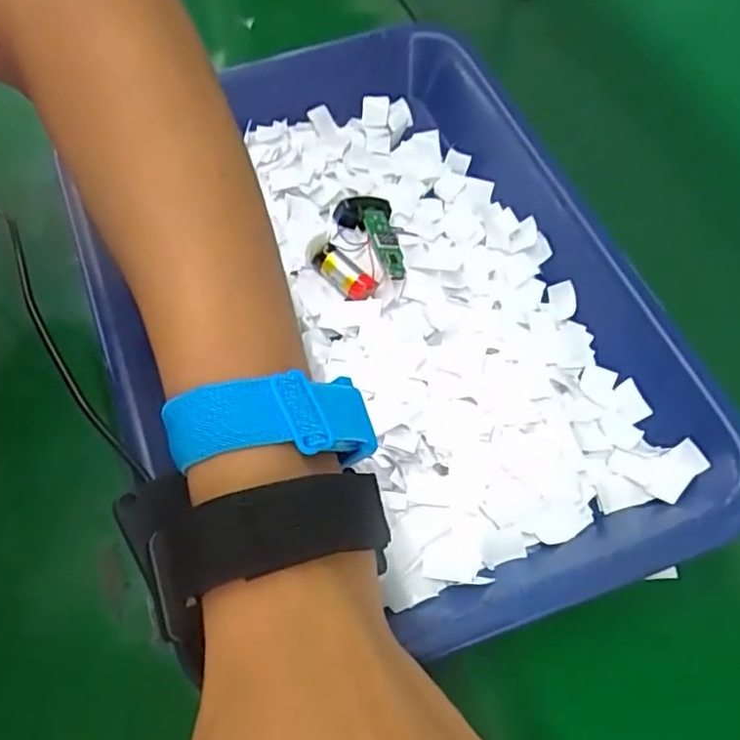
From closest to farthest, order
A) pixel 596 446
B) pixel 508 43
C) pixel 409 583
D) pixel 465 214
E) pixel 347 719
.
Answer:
pixel 347 719
pixel 409 583
pixel 596 446
pixel 465 214
pixel 508 43

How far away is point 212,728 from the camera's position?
0.496 ft

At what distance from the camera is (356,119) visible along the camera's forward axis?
1.321 feet

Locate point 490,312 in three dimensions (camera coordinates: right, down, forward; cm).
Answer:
(6.1, -2.9, 33.3)

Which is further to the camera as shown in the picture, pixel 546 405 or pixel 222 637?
pixel 546 405

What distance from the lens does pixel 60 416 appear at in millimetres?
342

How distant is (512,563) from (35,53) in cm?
25.8

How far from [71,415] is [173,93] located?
203 mm

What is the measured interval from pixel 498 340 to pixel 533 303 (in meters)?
0.033

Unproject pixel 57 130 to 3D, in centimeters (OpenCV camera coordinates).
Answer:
(-10.6, -8.1, 21.3)

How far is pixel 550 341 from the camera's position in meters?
0.328

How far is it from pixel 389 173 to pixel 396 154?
0.017 metres

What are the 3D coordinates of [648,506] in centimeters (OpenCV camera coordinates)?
(12.2, 6.1, 28.9)

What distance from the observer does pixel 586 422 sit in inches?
12.04

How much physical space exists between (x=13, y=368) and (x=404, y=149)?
0.849 feet

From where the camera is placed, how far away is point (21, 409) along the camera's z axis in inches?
13.33

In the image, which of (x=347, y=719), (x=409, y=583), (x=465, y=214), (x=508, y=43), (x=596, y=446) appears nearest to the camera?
(x=347, y=719)

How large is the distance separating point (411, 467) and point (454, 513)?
0.028 meters

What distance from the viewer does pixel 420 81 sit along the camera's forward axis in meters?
0.412

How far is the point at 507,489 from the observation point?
0.286 metres

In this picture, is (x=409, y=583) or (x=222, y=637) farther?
(x=409, y=583)

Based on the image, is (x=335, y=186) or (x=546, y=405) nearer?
(x=546, y=405)

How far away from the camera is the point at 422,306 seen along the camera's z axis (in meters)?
0.331
